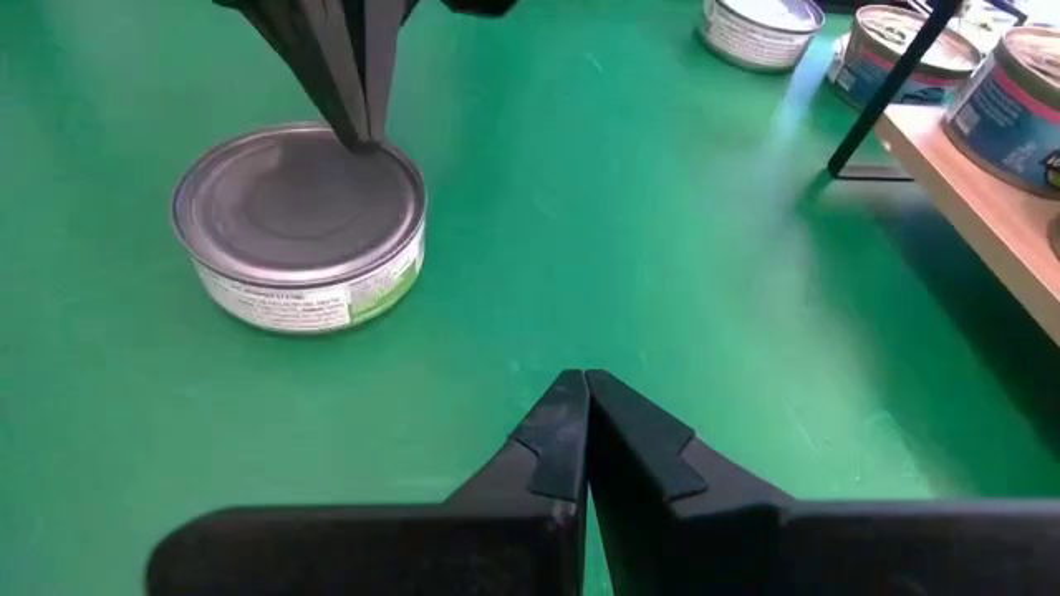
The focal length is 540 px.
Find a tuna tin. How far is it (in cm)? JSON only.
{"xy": [756, 32], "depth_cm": 36.3}
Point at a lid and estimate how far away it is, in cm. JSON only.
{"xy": [885, 30], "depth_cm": 35.7}
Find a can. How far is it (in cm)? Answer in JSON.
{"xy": [300, 209], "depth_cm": 18.5}
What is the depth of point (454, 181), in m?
0.260
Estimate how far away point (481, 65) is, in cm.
33.1
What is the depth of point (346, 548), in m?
0.036
